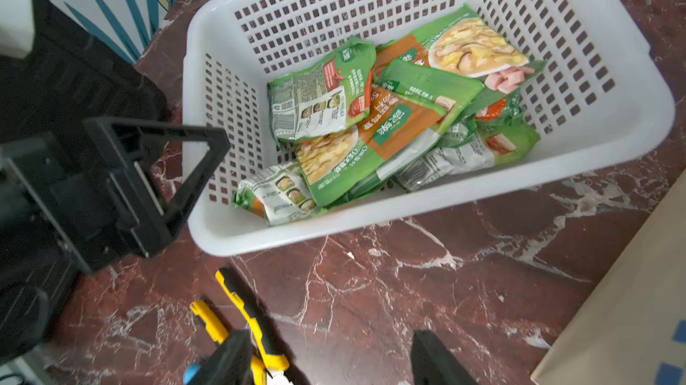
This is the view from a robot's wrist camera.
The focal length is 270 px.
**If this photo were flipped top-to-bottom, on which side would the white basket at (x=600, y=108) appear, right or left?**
Right.

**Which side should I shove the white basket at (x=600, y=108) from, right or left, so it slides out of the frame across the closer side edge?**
Left.

